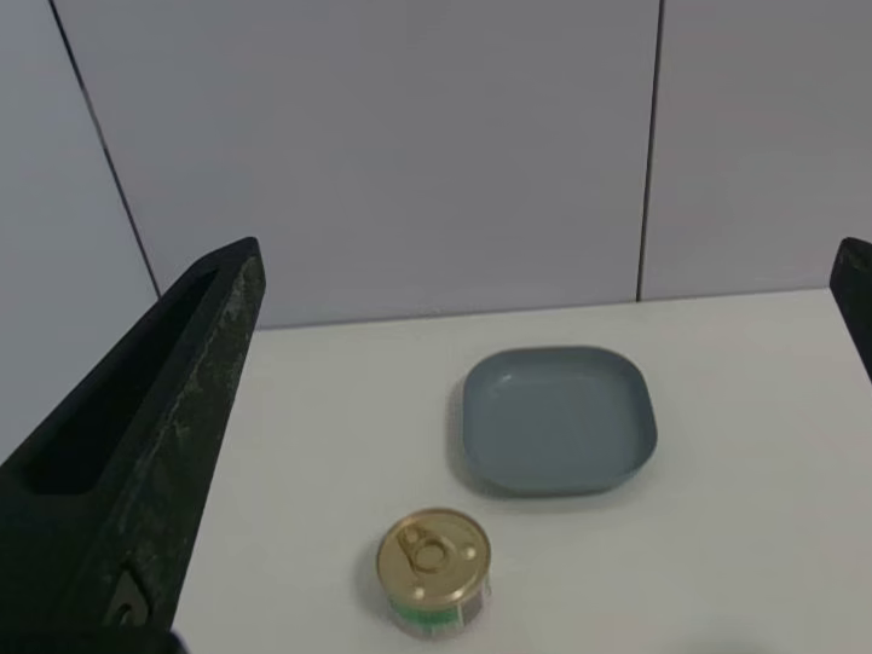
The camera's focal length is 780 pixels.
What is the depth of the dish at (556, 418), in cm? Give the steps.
True size ≈ 13.7 cm
Opposite edges: (457, 427), (653, 416)
Apparent size = √((653 − 457)² + (427 − 416)²) = 196 px
Distance = focal length × true size ÷ apparent size = 780 × 13.7 ÷ 196 = 54.5 cm
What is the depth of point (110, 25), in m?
0.512
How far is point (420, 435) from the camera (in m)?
0.567
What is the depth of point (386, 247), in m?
0.629
